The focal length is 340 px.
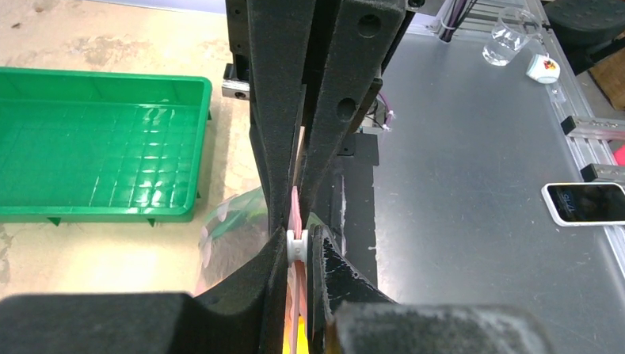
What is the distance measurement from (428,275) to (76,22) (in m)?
0.806

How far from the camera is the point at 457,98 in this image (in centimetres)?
67.1

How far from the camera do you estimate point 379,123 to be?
60.9 cm

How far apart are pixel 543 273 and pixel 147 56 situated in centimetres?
77.9

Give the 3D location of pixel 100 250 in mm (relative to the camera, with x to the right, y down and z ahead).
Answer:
(-286, 99, 465)

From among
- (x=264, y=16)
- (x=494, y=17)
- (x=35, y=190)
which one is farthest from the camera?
(x=494, y=17)

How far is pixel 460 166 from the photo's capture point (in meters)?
0.587

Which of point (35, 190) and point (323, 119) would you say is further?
point (35, 190)

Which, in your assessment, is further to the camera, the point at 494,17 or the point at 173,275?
the point at 494,17

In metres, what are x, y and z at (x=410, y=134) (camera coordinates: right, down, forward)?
(0.179, -0.078, 0.613)

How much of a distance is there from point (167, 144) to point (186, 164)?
0.051 meters

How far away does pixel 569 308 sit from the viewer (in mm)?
480

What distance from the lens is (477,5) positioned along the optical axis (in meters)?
0.849

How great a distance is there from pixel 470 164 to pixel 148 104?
1.875 ft

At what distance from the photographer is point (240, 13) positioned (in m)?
0.128

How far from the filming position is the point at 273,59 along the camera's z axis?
0.118 metres

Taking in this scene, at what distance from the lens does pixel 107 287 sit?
1.455 feet

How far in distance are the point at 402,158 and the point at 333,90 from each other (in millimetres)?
481

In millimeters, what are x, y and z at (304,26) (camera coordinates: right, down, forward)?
(-3, -49, 110)

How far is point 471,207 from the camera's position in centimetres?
54.8

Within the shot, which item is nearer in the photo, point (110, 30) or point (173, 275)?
point (173, 275)

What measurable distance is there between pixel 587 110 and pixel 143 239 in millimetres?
868

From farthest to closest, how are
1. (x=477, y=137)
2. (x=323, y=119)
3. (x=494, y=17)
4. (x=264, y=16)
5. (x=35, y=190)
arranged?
(x=494, y=17), (x=477, y=137), (x=35, y=190), (x=323, y=119), (x=264, y=16)
